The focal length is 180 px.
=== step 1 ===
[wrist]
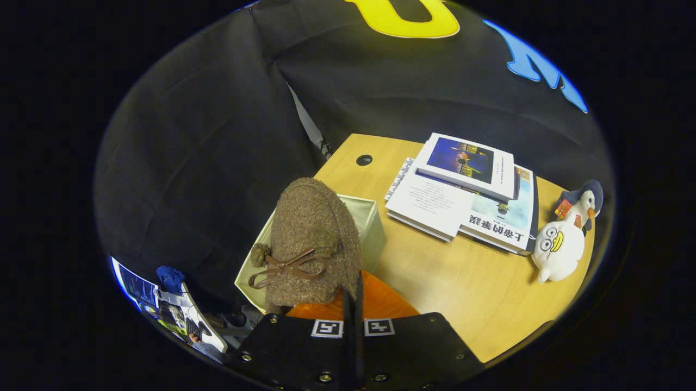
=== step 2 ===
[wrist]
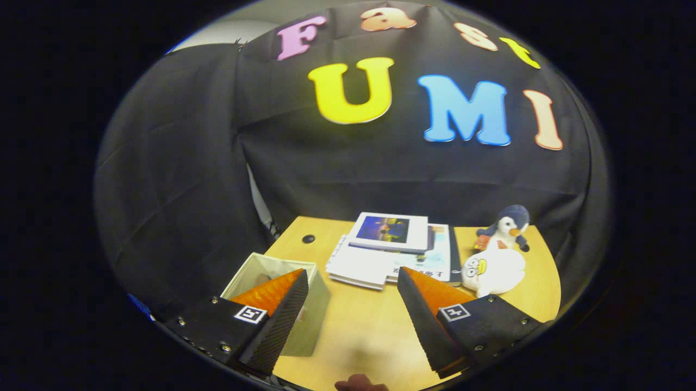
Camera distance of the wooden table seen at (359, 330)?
328 mm from the camera.
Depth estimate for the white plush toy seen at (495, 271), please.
Depth: 302 mm.
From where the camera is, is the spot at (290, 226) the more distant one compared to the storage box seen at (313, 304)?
Yes.
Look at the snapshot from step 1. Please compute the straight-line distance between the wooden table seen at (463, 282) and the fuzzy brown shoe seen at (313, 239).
It comes to 353 mm.
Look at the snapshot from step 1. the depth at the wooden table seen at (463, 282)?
Approximately 290 mm.
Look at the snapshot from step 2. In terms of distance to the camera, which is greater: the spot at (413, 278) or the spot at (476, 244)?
The spot at (476, 244) is the farther one.
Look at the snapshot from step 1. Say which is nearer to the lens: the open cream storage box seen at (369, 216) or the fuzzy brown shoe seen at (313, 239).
The fuzzy brown shoe is nearer.
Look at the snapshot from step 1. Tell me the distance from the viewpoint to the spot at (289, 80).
About 642 mm.
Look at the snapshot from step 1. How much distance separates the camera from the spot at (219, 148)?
Around 592 mm.
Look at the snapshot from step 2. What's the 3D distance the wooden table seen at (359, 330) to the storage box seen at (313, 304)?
About 149 mm apart.
